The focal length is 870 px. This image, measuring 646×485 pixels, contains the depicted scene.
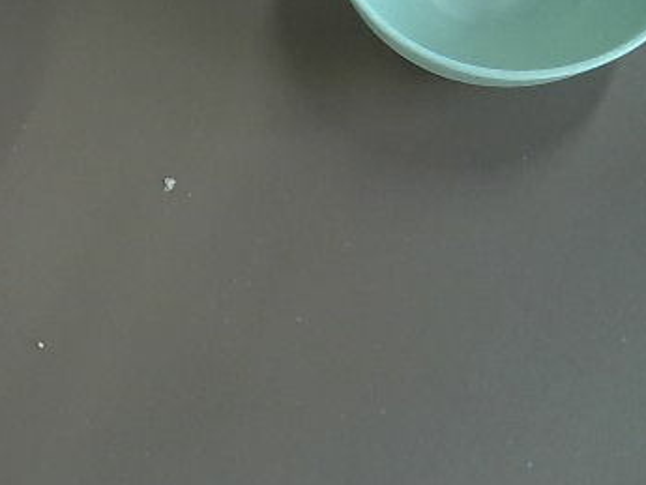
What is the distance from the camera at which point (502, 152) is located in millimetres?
349

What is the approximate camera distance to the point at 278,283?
13.44 inches

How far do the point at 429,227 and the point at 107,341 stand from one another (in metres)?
0.14

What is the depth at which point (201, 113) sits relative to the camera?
351 millimetres

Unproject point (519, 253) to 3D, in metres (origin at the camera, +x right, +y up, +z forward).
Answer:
(0.075, -0.004, 0.343)

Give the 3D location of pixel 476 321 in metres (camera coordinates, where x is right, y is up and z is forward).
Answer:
(0.058, -0.030, 0.339)

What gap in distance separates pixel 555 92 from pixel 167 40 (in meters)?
0.16

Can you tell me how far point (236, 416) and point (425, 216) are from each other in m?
0.11

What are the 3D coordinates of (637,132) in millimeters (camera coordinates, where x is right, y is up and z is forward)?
(122, 43, 350)

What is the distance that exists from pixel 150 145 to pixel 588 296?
0.18 m

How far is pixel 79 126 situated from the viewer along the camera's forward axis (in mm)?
351

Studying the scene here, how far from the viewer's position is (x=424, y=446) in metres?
0.33

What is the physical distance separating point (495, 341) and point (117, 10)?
205mm

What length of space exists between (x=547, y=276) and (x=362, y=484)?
10.6cm

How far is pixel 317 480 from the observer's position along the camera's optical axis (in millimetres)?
331

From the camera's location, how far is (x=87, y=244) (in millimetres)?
344

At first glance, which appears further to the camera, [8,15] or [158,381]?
[8,15]

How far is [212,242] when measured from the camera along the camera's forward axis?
1.128 ft

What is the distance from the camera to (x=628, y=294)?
13.41 inches
